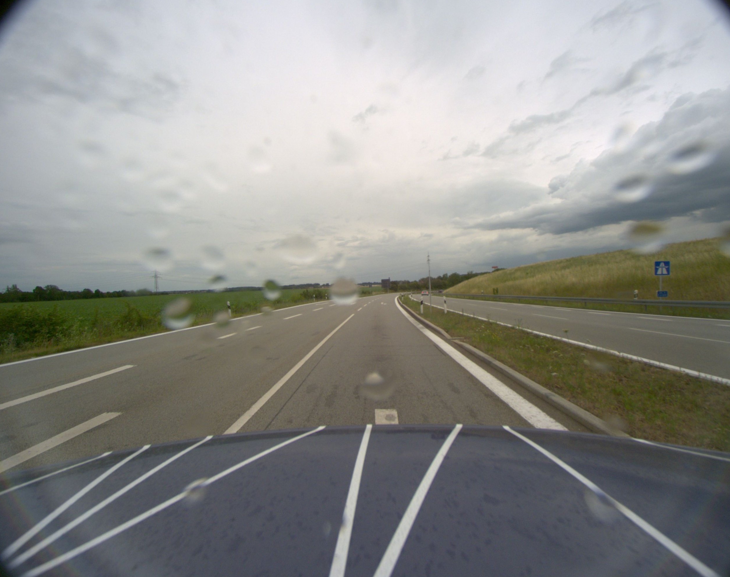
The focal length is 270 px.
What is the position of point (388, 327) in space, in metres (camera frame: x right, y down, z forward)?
(1.01, 1.69, 11.52)

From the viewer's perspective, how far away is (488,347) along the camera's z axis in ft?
23.0

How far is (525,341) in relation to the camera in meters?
7.52

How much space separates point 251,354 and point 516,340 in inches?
294

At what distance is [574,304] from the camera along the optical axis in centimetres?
2072

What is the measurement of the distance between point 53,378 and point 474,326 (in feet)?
39.2

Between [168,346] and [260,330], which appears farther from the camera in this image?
[260,330]

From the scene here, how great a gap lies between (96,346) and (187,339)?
2661mm

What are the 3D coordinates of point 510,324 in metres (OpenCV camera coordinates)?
(6.31, 1.55, 11.43)

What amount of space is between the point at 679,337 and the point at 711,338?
2.25ft

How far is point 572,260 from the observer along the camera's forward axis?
4421 cm

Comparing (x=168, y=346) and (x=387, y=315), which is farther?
(x=387, y=315)

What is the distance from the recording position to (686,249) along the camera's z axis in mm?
29208

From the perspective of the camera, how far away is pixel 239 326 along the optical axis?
13.2m

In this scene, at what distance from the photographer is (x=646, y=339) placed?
307 inches

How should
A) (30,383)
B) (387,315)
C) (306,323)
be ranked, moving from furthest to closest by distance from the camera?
(387,315), (306,323), (30,383)

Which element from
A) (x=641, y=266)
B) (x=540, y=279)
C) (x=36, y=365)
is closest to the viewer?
(x=36, y=365)

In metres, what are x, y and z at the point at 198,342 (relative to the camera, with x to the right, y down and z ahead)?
(-5.52, 1.81, 8.94)

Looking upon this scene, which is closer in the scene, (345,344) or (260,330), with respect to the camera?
(345,344)

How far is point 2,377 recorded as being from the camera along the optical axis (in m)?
6.11

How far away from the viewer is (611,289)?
23110 millimetres

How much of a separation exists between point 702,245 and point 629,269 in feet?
43.9

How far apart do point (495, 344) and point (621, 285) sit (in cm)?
2497
